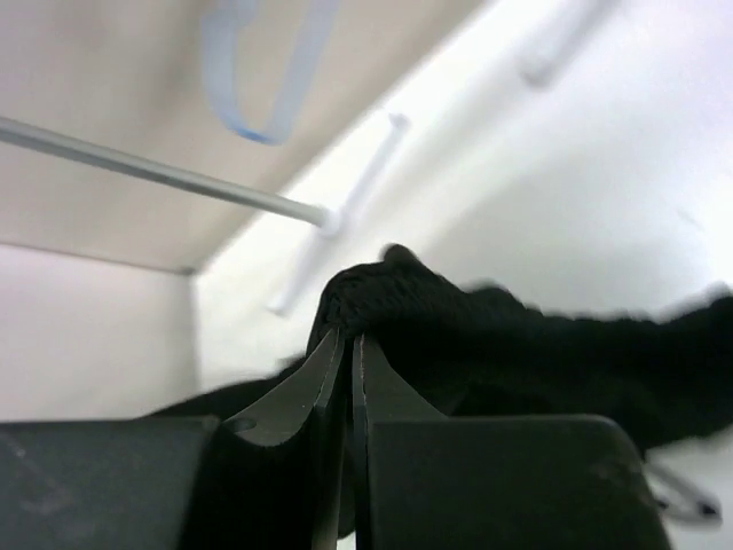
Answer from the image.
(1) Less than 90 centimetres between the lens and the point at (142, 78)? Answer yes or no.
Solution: Yes.
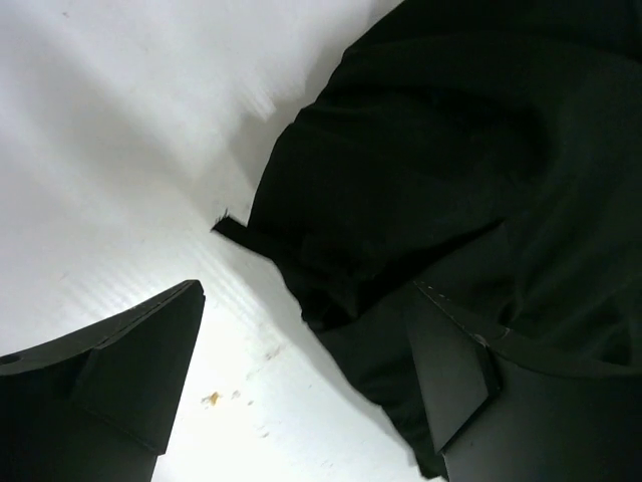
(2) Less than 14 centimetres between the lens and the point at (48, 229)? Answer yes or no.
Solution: No.
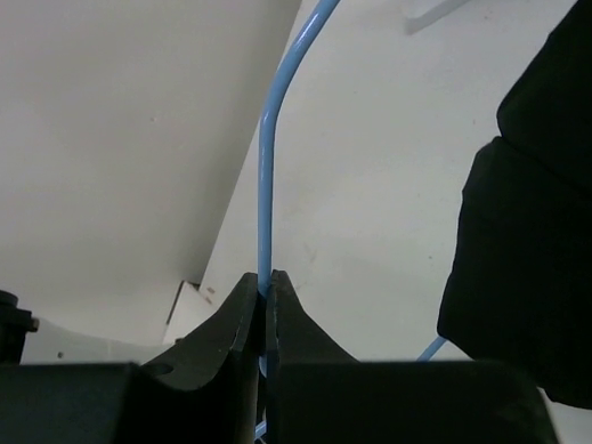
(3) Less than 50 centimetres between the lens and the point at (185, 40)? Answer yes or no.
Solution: No.
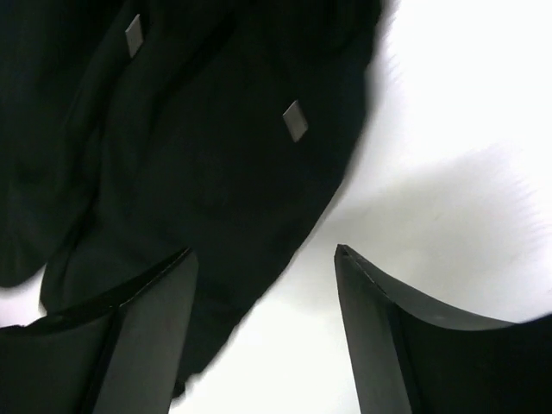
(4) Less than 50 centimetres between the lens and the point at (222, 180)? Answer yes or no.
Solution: Yes.
